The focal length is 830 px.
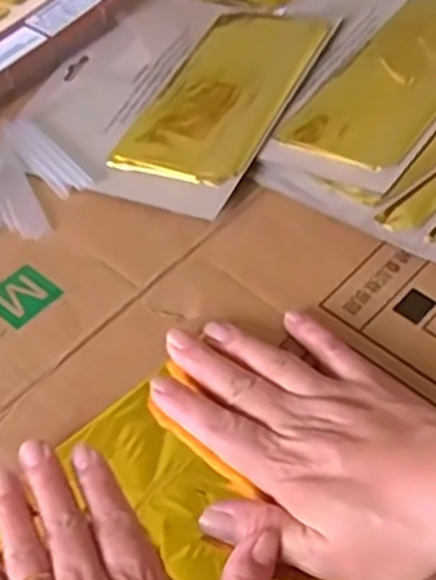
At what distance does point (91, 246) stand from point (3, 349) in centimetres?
7.9

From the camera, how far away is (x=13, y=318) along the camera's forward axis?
1.435ft

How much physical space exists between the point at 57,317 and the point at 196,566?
0.157 m

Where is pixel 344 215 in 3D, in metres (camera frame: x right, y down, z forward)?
(0.069, -0.040, 0.453)

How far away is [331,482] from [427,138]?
0.213 m

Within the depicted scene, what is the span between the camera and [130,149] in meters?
0.503

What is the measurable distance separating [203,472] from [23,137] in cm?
25.6

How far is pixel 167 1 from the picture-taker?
61.4 centimetres

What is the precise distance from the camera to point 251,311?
433 millimetres

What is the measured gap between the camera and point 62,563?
12.96 inches

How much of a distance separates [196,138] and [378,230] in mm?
124

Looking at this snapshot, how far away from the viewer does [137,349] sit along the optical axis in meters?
0.420

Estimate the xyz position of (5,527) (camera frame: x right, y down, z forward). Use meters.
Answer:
(-0.090, 0.102, 0.344)

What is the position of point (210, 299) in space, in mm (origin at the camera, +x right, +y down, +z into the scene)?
(-4, 5, 438)

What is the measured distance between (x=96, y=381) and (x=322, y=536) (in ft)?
0.468

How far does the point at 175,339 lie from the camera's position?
0.409 meters

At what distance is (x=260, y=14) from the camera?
590 millimetres

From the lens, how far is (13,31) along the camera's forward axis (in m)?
0.575
